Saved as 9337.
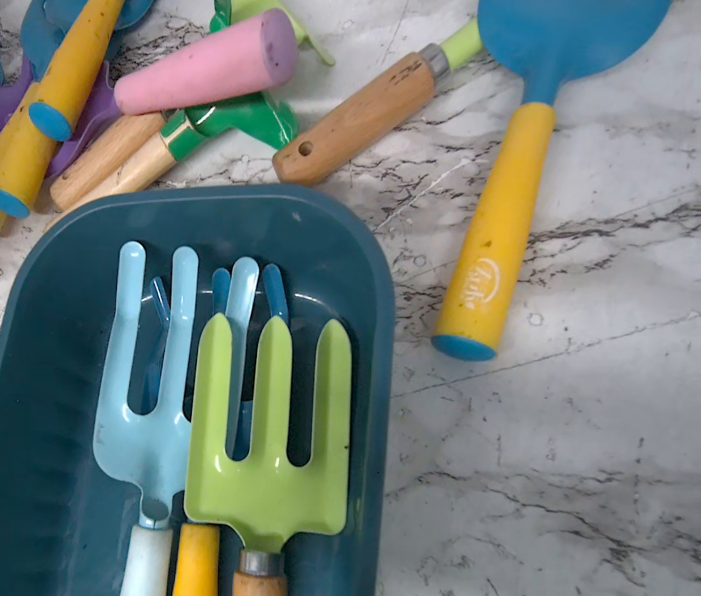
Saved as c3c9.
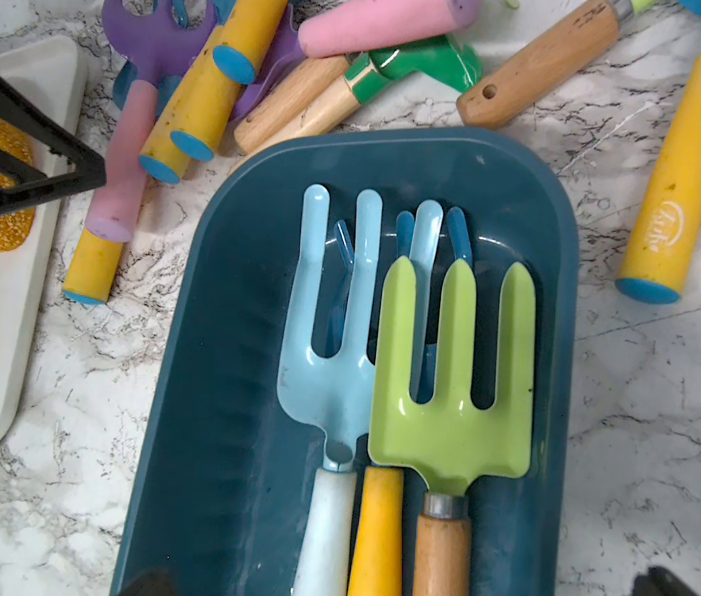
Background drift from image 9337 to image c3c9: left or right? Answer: right
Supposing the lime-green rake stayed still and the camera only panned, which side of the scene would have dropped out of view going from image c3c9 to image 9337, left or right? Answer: left
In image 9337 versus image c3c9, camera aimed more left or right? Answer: right
